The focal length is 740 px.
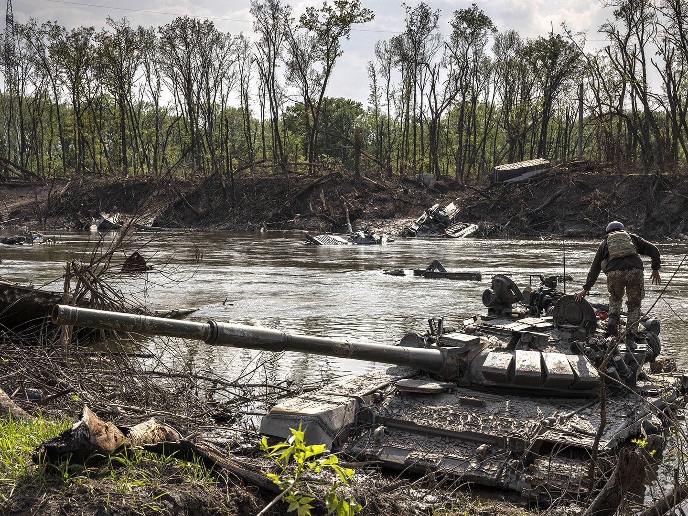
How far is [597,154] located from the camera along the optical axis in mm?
50907

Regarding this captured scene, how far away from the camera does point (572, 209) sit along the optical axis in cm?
4172

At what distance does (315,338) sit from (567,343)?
391 cm

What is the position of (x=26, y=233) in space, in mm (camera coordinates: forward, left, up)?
(39661, 16647, 1292)

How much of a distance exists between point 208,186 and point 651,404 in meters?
47.2

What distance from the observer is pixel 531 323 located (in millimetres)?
9626

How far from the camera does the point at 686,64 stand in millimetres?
47122

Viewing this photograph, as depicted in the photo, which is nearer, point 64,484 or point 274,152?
point 64,484

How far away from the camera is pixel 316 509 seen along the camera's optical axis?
4.89m

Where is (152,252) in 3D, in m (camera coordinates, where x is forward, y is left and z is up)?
(32.15, 8.21, 0.26)

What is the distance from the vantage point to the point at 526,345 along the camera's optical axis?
9.05 m

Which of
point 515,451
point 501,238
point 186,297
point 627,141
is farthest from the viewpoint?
point 627,141

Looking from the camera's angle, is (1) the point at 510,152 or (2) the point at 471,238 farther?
(1) the point at 510,152

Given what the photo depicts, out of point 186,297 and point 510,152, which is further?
point 510,152

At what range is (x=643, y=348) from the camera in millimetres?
8803

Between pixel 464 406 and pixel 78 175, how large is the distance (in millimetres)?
54012

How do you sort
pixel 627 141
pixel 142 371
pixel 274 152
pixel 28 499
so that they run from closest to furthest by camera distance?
pixel 28 499 → pixel 142 371 → pixel 627 141 → pixel 274 152

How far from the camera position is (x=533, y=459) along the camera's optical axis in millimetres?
6433

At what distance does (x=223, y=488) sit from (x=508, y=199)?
40958 mm

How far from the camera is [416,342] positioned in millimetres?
8512

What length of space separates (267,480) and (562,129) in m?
66.3

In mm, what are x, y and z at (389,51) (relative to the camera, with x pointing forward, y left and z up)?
(61335, -3750, 17119)

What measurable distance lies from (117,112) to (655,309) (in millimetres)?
63781
